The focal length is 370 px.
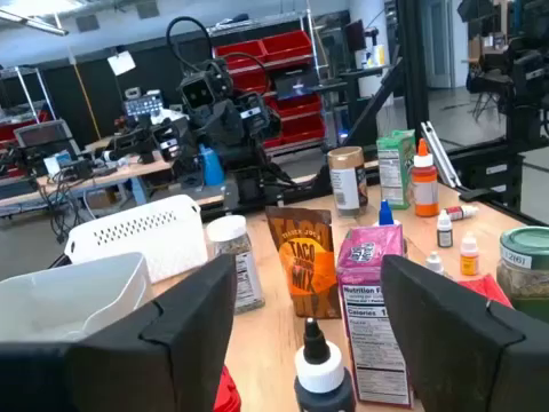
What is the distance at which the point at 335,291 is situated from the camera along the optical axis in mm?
381

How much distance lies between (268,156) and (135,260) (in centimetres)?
41.6

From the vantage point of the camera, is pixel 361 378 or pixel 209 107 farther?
pixel 209 107

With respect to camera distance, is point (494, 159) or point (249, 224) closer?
point (249, 224)

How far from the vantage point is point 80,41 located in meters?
4.37

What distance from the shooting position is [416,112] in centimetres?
73.9

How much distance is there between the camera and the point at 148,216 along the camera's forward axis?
66.4cm

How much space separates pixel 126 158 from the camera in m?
2.18

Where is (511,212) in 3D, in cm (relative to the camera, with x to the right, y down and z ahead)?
(34.7, 0.9, 53.4)

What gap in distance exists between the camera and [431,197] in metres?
0.57

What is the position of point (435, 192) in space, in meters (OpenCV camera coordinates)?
(0.248, -0.020, 0.567)

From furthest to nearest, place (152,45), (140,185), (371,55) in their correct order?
1. (152,45)
2. (371,55)
3. (140,185)

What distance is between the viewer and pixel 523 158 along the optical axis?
78.2 cm

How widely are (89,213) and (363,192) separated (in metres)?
3.41

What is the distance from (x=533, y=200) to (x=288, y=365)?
274.7cm

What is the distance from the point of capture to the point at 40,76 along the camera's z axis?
170.68 inches

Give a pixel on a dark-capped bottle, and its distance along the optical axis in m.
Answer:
(317,365), 0.205 m

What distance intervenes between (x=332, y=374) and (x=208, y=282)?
0.15 m
